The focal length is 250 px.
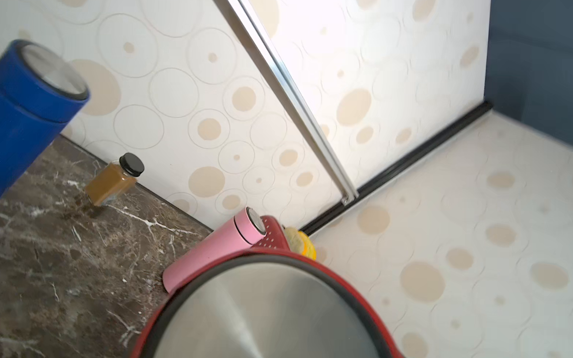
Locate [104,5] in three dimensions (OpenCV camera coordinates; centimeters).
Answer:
(-31.5, -28.1, 39.7)

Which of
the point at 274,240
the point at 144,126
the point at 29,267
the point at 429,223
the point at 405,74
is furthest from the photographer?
the point at 429,223

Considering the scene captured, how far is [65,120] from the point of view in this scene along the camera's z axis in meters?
0.217

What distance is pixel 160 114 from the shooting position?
1.762 ft

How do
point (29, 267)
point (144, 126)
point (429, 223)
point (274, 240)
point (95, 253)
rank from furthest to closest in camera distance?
point (429, 223) → point (274, 240) → point (144, 126) → point (95, 253) → point (29, 267)

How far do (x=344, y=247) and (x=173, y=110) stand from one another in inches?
27.09

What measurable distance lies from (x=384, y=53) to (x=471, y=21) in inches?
9.71

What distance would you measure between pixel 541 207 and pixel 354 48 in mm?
622

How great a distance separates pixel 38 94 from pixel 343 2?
0.556 m

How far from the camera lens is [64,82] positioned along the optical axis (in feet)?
0.675

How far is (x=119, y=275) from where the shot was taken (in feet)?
1.262

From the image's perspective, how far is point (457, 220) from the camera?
2.548ft

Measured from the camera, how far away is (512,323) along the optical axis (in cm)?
62.3

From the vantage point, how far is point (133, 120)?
1.707ft

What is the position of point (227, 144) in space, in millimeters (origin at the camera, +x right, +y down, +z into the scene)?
(-162, -87, 645)

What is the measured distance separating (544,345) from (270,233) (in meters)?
0.637

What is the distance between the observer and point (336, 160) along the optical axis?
77.2 centimetres

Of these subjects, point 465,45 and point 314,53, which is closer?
point 314,53

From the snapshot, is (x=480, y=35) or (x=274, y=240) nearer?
(x=274, y=240)

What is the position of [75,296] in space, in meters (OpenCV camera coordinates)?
(-0.295, 0.154, 0.308)

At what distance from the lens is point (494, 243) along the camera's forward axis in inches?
27.99

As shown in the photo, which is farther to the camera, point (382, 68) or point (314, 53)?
point (382, 68)

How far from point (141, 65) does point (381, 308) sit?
0.846 meters
